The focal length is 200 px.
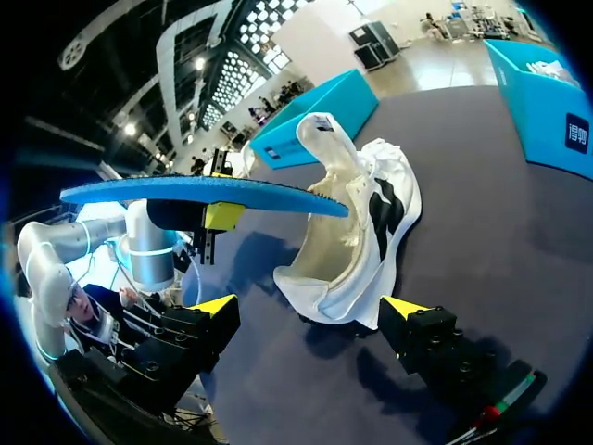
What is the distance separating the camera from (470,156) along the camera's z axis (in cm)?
21.5

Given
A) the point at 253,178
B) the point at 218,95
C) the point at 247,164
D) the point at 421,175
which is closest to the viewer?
the point at 421,175

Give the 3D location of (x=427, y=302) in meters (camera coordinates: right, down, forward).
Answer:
(0.126, 0.080, 0.169)

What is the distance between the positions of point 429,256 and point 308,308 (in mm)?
152

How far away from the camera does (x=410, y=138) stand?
0.330 meters

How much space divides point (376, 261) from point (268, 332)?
21.9cm

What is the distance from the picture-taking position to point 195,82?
4.927m

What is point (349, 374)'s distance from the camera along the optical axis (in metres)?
0.172

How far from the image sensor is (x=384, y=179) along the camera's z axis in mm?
226

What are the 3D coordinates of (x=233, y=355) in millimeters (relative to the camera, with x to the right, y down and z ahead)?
(-148, 246, 297)

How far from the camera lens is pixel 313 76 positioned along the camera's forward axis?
4.430 metres

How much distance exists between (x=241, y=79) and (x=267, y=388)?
7.949m

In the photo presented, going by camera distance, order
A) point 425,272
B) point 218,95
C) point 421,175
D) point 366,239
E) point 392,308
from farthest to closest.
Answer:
point 218,95 > point 421,175 > point 425,272 > point 366,239 > point 392,308

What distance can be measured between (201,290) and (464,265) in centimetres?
67.4

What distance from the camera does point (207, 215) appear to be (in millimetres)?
146

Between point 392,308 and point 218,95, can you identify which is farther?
point 218,95

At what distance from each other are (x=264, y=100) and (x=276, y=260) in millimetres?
7369

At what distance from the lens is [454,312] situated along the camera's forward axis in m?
0.143

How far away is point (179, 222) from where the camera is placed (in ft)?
0.618

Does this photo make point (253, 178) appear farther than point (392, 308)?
Yes

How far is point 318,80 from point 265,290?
607.0 cm

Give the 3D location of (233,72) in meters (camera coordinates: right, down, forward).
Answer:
(-2.745, -5.634, 5.011)

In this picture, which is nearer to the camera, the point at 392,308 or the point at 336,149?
the point at 392,308
